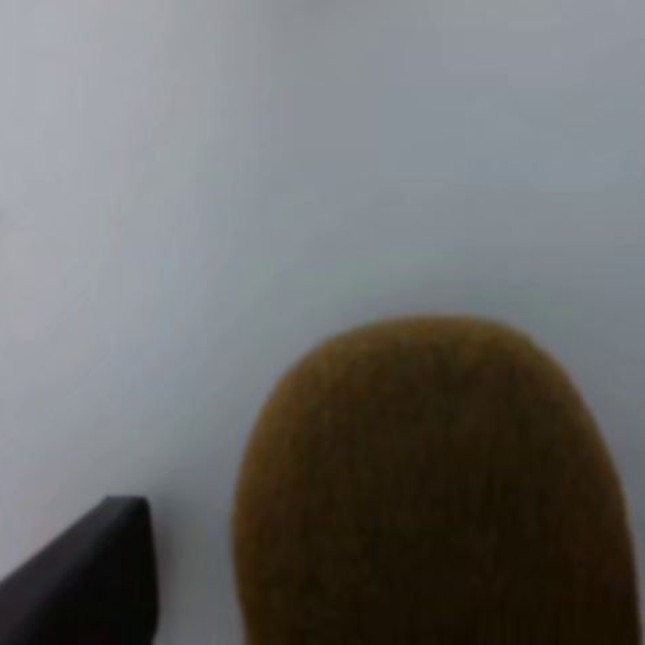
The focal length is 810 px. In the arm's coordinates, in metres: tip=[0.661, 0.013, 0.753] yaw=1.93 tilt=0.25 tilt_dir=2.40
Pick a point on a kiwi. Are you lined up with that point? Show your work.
Kiwi: at (419, 458)
Going straight down, the gripper lands at: (409, 535)
Gap right in the image ≈ -0.002 m
Gap up in the image ≈ 0.019 m
Image right, in the arm's axes = (cos(yaw), sin(yaw)) = (cos(1.93), sin(1.93)) = (-0.352, 0.936)
Image up, in the arm's axes = (-sin(yaw), cos(yaw)) = (-0.936, -0.352)
Move = gap right · image right + gap up · image up = -0.002 · (-0.352, 0.936) + 0.019 · (-0.936, -0.352) = (-0.017, -0.009) m
Target = tip + move = (0.661, 0.013) + (-0.017, -0.009) = (0.644, 0.004) m
Distance to move = √((-0.017)² + (-0.009)²) = 0.019 m
Lined up (within 0.02 m)? 0.019 < 0.02, so yes
